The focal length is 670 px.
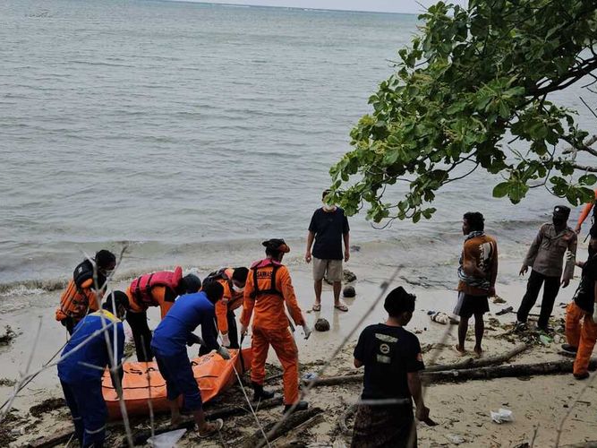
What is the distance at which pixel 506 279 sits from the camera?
12.7 metres

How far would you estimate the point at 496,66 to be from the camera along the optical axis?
5.53m

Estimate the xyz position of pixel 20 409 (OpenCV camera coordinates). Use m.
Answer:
(-2.98, 1.98, 7.15)

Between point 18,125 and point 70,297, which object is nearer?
point 70,297

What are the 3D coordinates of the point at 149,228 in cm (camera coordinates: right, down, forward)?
(-361, 10, 1616)

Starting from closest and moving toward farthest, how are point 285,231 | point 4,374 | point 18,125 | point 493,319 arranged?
point 4,374, point 493,319, point 285,231, point 18,125

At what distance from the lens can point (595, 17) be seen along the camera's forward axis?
17.7 ft

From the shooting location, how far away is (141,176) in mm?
20646

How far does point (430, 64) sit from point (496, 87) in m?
1.02

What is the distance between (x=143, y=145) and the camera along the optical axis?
2462cm

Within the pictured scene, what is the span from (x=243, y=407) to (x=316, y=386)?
2.78 ft

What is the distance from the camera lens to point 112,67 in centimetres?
4617

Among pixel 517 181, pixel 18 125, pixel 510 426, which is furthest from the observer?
pixel 18 125

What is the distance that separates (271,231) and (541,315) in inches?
334

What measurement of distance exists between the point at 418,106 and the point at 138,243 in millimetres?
10492

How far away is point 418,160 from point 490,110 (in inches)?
34.8

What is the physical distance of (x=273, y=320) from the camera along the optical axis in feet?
22.3

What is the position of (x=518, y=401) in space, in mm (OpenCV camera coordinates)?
(2315, 1868, 7060)

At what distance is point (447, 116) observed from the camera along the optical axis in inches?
216

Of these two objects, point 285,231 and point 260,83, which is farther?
point 260,83

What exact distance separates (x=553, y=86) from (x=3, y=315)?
8767 mm

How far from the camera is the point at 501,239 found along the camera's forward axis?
1629 centimetres

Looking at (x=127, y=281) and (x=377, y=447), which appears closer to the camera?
(x=377, y=447)
